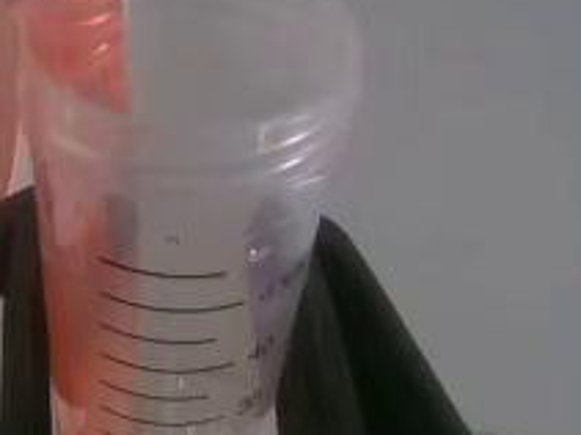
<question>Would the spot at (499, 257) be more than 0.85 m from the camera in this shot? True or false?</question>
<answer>False.</answer>
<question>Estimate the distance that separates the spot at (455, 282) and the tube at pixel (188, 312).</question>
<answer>Approx. 0.278 m.</answer>
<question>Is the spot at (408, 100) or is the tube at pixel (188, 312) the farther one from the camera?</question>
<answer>The spot at (408, 100).</answer>
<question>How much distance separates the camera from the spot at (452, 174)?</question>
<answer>Approx. 0.347 m.</answer>
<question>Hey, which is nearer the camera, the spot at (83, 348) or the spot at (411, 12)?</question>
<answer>The spot at (83, 348).</answer>
